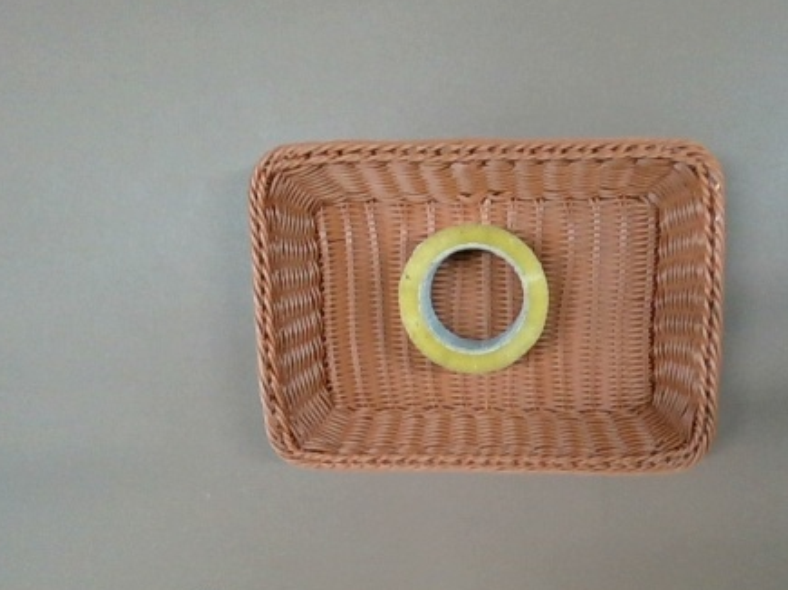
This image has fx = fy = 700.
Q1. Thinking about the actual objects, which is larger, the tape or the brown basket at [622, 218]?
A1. the brown basket

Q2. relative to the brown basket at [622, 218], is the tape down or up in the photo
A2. down

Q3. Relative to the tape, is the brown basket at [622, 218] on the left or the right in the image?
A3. right

